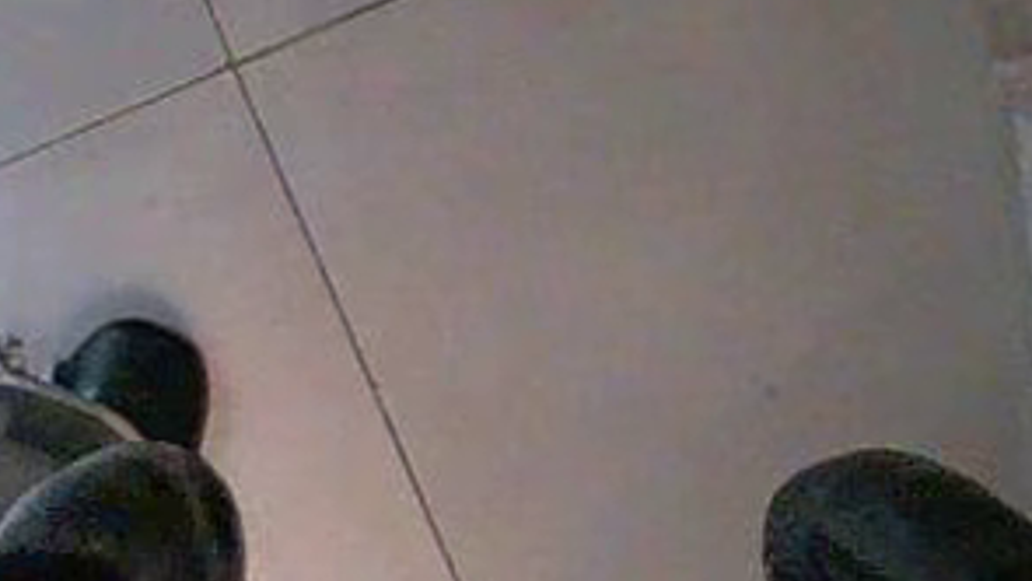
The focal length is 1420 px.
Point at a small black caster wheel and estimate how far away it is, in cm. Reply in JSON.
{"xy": [138, 369], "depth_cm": 60.2}
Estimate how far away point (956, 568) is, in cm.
7.7
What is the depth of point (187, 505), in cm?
9.5
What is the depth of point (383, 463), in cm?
64.5
